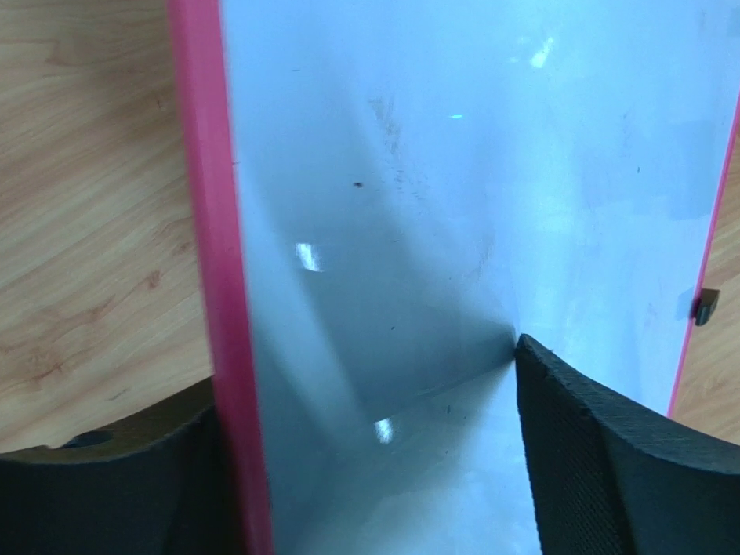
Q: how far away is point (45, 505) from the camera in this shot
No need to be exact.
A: 5 cm
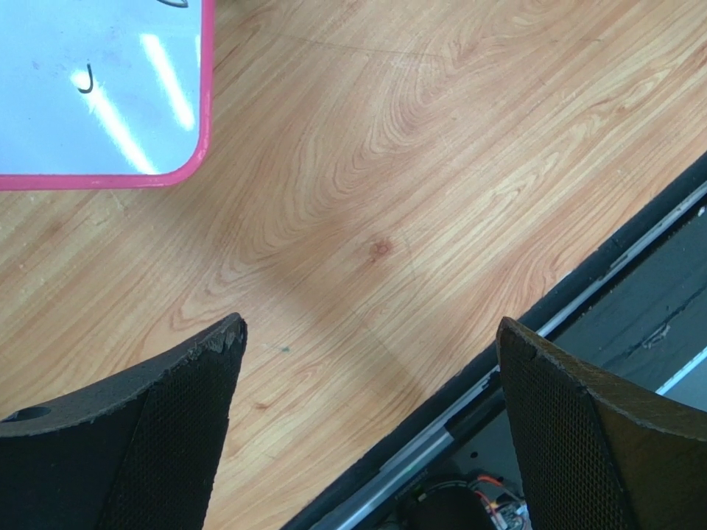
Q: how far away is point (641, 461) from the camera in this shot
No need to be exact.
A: 7 cm
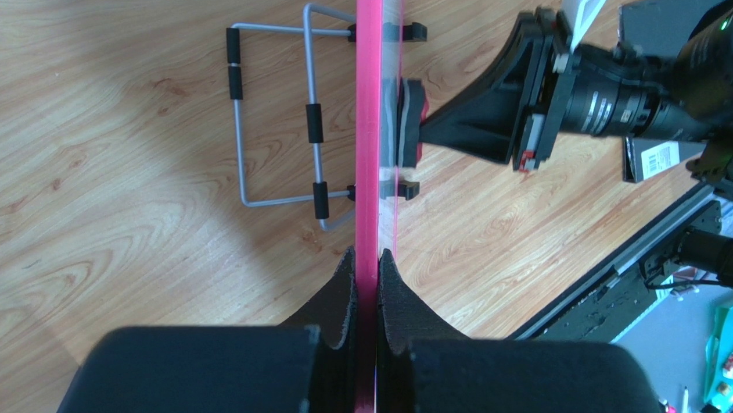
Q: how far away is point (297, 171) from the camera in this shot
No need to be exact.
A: 36 cm
